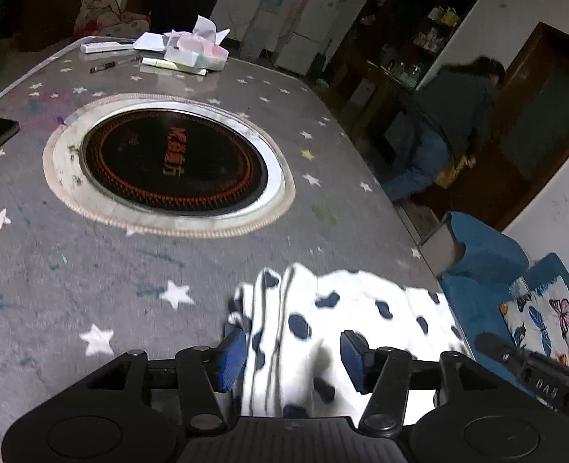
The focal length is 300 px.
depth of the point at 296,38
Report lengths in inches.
142.8in
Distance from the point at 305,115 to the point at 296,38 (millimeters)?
3932mm
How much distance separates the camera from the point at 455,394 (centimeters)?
6.0cm
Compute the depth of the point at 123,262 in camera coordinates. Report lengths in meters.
0.203m
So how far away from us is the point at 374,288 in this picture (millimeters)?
241mm
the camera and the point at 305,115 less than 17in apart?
no
